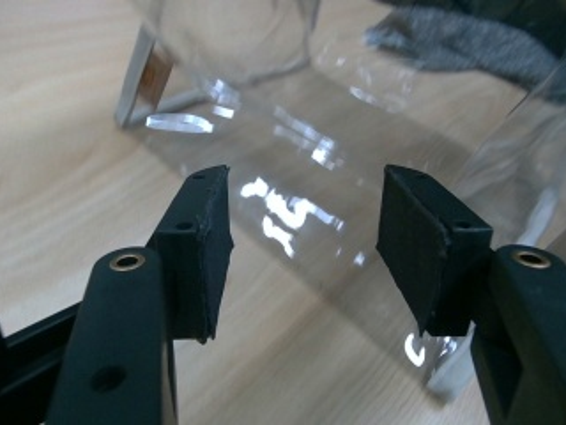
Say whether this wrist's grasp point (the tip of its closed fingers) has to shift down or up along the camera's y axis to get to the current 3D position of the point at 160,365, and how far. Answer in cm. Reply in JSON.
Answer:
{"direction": "down", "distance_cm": 2.5}

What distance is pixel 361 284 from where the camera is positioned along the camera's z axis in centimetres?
19.3

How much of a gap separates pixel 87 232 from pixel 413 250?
16.2 centimetres

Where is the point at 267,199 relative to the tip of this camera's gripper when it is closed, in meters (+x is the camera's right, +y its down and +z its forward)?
(-0.014, -0.003, 0.121)

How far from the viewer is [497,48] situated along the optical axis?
1.414 feet

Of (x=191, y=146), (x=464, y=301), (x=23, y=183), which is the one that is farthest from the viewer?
(x=191, y=146)

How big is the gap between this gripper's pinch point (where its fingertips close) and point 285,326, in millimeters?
83

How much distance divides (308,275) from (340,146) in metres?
0.124

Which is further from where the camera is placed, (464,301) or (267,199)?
(267,199)

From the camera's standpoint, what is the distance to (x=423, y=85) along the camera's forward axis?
1.264 feet

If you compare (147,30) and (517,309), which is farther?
(147,30)

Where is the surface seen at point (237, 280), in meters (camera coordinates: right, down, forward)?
(-0.022, 0.033, 0.184)

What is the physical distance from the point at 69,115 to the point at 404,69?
1.064 feet

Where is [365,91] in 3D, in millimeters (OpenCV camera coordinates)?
(76, -113, 357)

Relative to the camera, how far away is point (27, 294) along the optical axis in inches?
6.41

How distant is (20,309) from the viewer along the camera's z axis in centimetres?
15.8

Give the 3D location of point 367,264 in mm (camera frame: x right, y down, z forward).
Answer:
(44, 28, 203)

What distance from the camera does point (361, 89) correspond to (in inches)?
14.09

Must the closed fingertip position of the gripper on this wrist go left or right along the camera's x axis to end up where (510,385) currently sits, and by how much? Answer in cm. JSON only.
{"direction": "right", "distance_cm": 3.6}

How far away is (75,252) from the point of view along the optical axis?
182mm

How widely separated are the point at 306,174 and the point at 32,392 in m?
0.205

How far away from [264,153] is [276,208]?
5.4 cm

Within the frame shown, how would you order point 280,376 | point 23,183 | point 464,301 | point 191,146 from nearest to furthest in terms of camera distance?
1. point 464,301
2. point 280,376
3. point 23,183
4. point 191,146

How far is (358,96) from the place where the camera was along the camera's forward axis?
34.6 cm

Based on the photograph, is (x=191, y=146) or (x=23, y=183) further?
(x=191, y=146)

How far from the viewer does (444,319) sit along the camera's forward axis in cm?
8.5

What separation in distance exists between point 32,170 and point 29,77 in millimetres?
119
